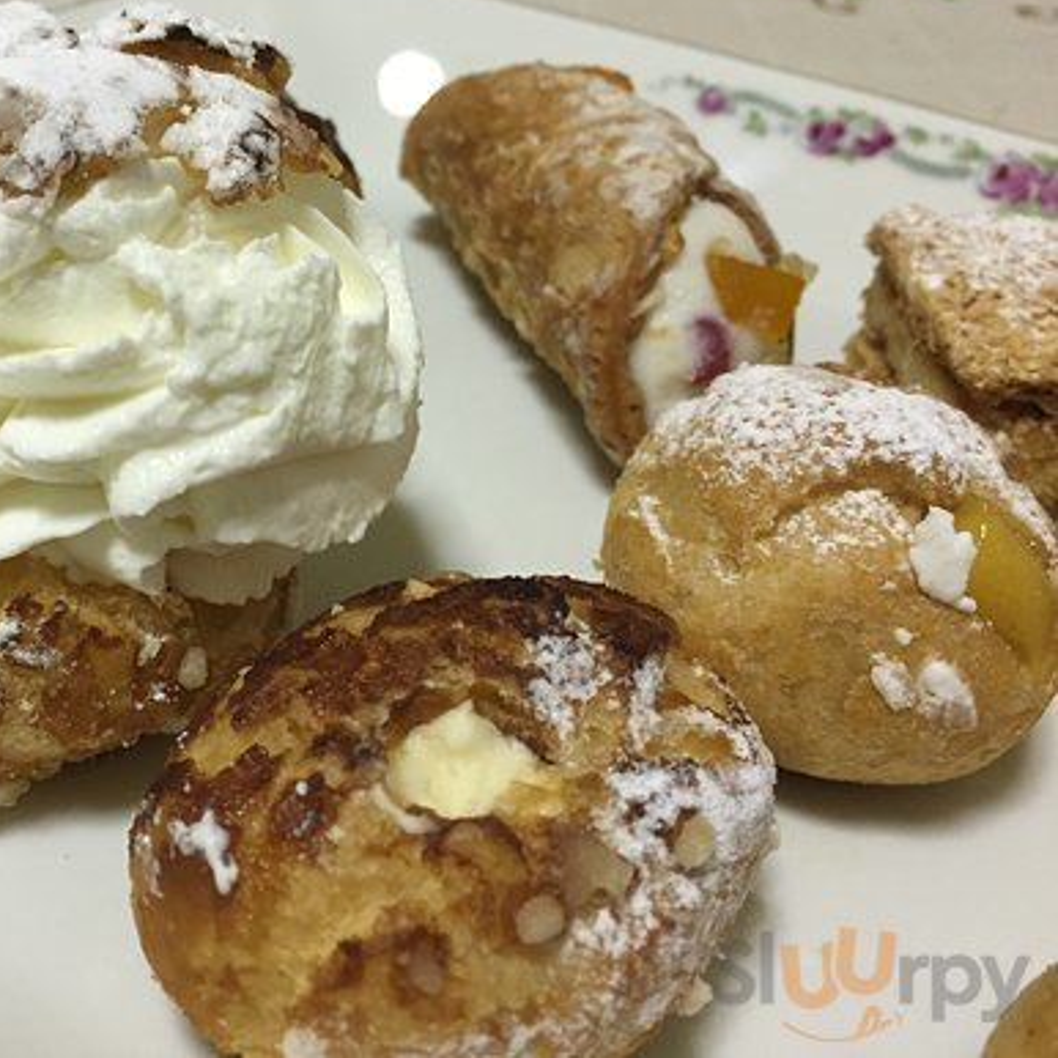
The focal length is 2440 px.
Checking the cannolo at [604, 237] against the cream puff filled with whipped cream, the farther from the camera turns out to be the cannolo.
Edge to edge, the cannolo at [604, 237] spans 2.5 cm.
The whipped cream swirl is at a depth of 18.2 cm.
